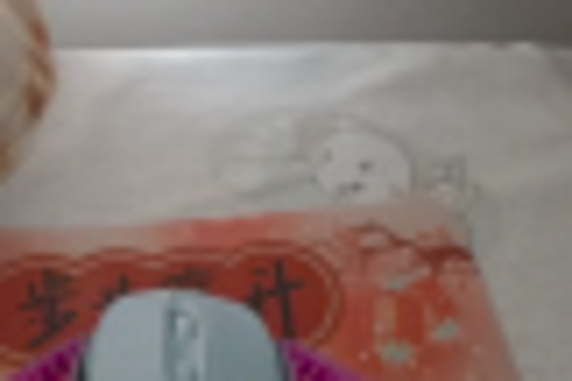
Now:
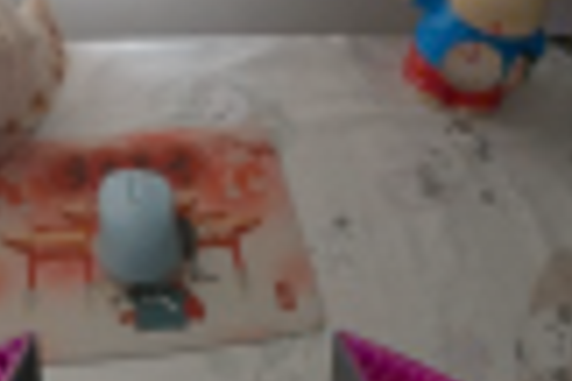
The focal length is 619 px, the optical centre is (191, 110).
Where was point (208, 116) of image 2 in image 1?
[328, 186]
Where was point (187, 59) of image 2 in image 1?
[278, 79]
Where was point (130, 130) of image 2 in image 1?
[168, 213]
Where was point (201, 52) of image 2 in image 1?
[303, 67]
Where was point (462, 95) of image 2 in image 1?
out of view
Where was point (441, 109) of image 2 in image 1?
out of view
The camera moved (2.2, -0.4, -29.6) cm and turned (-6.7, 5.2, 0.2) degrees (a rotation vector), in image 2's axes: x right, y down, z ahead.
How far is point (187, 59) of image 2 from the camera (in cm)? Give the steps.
Match in image 1: (278, 79)
Lens distortion: small
Without the rotation = (278, 79) rotated by (6.7, -5.2, -0.2) degrees = (222, 6)
Shift in y = 6 - 59 = -53 px
Pixels from centre = 6 - 110 = -104 px
Depth = (focal length * move down - pixels from centre * move ahead) / shift = (619 * (-0.4) - (-104) * (-29.6)) / (-53) = (-247.6 - 3078.4) / (-53) = -3326 / (-53) = 62.8 cm
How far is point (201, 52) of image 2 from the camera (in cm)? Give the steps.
Match in image 1: (303, 67)
Lens distortion: small
Without the rotation = (303, 67) rotated by (6.7, -5.2, -0.2) degrees = (247, -6)
Shift in y = -6 - 52 = -58 px
Pixels from centre = -6 - 110 = -116 px
Depth = (focal length * move down - pixels from centre * move ahead) / shift = (619 * (-0.4) - (-116) * (-29.6)) / (-58) = (-247.6 - 3433.6) / (-58) = -3681.2 / (-58) = 63.5 cm
